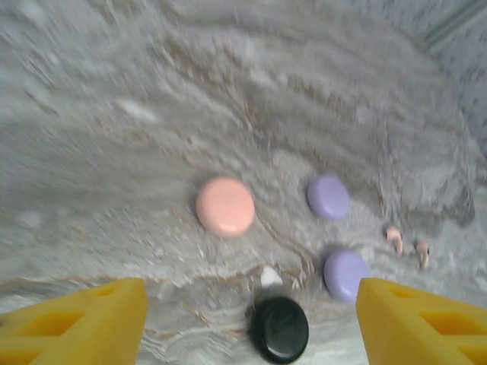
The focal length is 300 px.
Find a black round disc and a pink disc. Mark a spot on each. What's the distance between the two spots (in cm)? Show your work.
Black round disc: pixel (281, 328), depth ≈ 22.2 cm
Pink disc: pixel (225, 206), depth ≈ 23.7 cm
Difference across the image ≈ 10.0 cm
Depth difference = 23.7 - 22.2 = 1.5 cm
Total distance = √(difference across the image² + depth difference²) = √(10.0² + 1.5²) = 10.1 cm
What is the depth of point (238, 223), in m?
0.239
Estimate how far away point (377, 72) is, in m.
0.498
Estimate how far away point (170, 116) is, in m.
0.265
